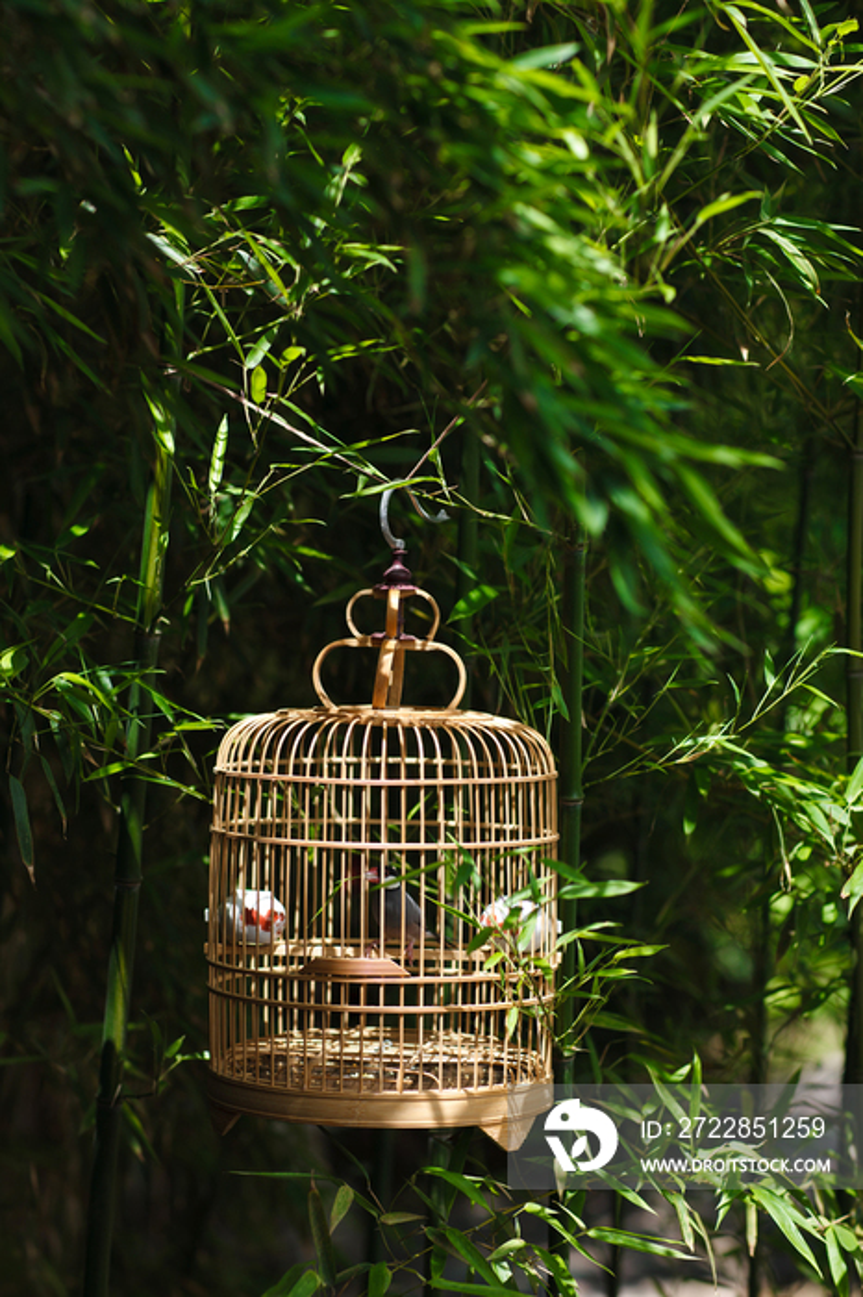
Camera distance of the spot at pixel 295,1107, in feet? Tell me briefly. Answer: Roughly 5.3 ft from the viewpoint.
How far into the scene is the small bird seen at 395,912, counting from the camera, in feet? Tell me briefly. Answer: I'd estimate 5.7 ft.
Which is the closer of the two, the cage hanging ring seen at 397,649 or the spot at pixel 200,679? Tell me briefly. Answer: The cage hanging ring seen at 397,649 is closer.
Which is the far one, the bamboo birdcage or the spot at pixel 332,519? Tell me briefly. Answer: The spot at pixel 332,519 is farther.
3 ft: is the green leaf seen at 23,823 farther than that from the camera? Write 1 for yes and 0 for no. Answer: 1
